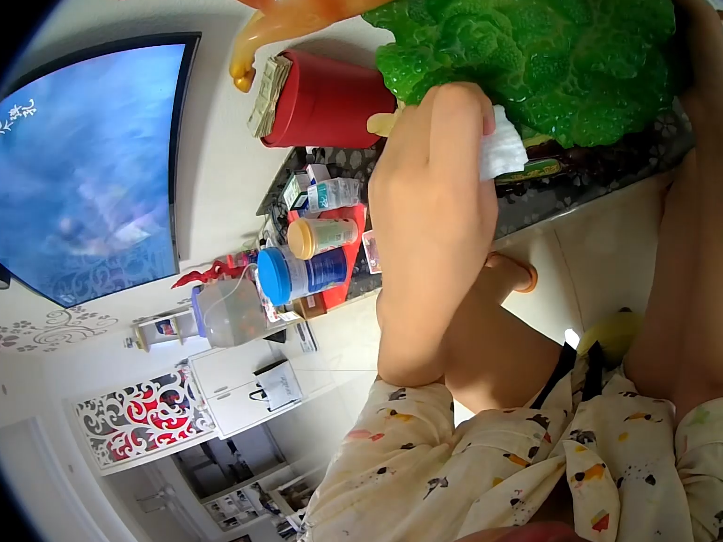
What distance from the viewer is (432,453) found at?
24.5cm

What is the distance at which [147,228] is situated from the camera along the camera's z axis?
2.210 ft

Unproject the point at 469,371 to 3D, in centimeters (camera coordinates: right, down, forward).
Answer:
(15.4, 14.7, 37.9)

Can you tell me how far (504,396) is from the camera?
35.7cm

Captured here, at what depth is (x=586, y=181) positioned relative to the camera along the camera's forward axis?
25.8 centimetres

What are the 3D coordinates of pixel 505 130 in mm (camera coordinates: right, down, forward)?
(72, -74, 121)

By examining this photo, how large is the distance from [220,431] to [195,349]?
2.401 feet

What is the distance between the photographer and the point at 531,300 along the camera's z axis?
66.9cm

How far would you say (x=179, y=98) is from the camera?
0.317 m

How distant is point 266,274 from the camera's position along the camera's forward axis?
0.600 meters

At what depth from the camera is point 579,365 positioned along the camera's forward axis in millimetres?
365

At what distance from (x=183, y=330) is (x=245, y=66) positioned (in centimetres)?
240.3

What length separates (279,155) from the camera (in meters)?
0.713

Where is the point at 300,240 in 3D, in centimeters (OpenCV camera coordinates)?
(-11.5, -5.6, 52.8)
